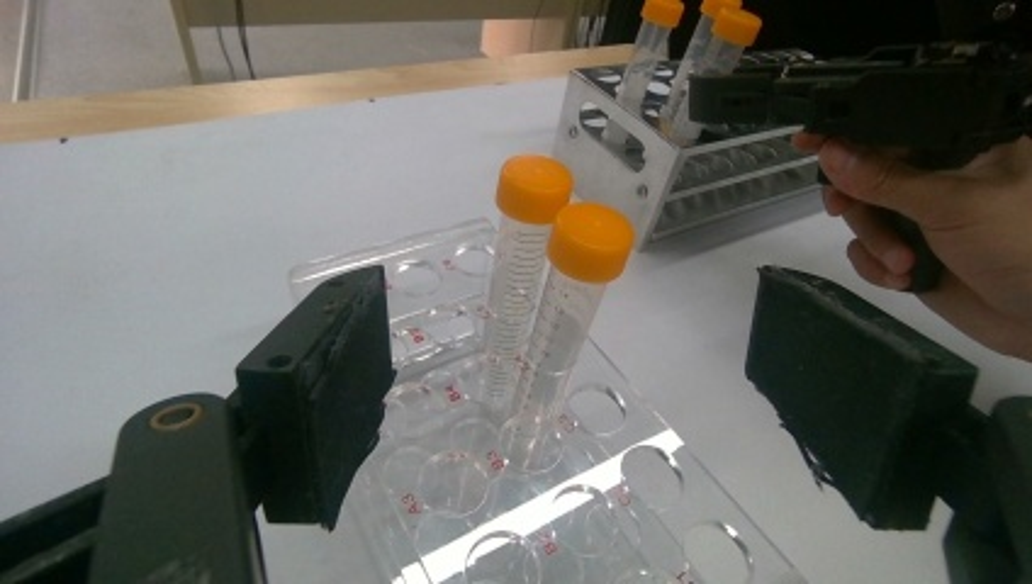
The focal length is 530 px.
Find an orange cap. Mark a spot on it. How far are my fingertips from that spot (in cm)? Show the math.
Where the fingertips would meet: at (562, 301), depth ≈ 11.2 cm
Orange cap: at (592, 232), depth ≈ 13.2 cm
Ahead = object depth − fingertip depth = 13.2 − 11.2 = 2.0 cm
Right of the fingertips ≈ 0.9 cm
Down from the fingertips ≈ -1.7 cm
Straight-line distance = √(ahead² + right² + down²) = √(2.0² + 0.9² + (-1.7)²) = 2.8 cm
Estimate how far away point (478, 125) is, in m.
0.417
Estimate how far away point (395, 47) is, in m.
2.276
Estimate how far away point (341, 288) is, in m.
0.085
